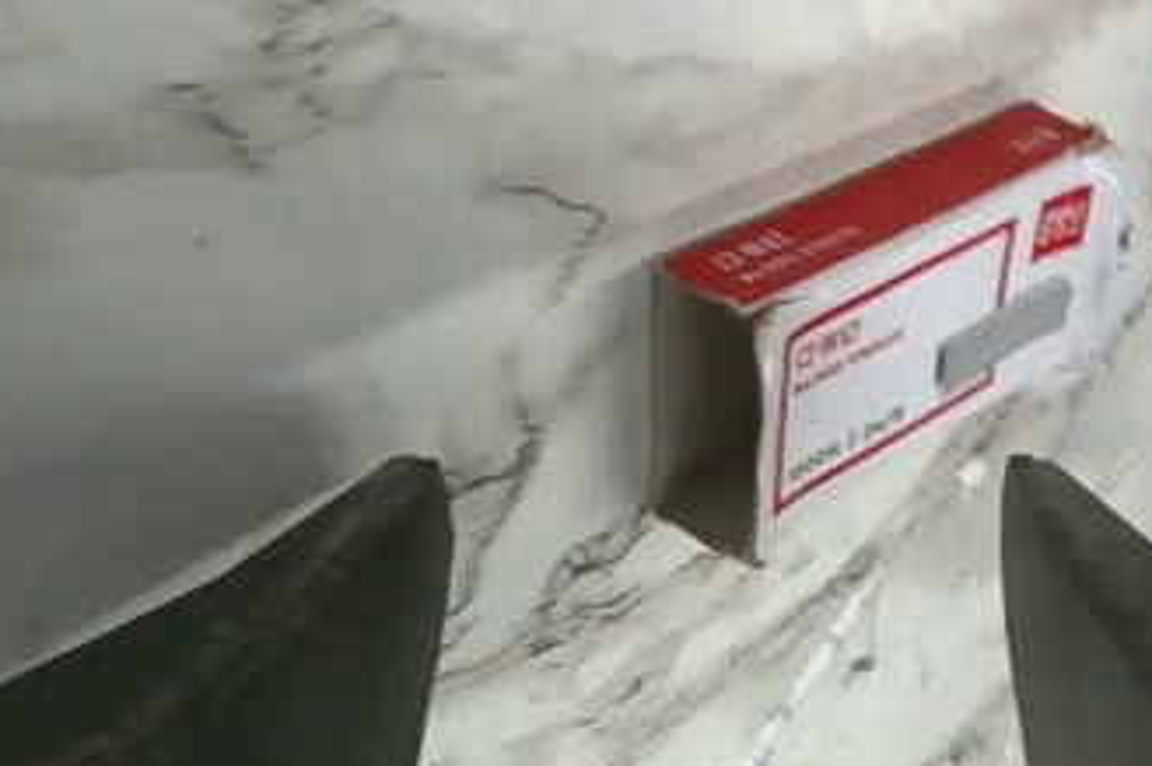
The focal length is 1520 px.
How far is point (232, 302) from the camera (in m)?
0.137
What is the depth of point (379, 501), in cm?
12.8
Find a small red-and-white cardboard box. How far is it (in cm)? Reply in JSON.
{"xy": [887, 299], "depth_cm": 18.3}
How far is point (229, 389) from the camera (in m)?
0.140
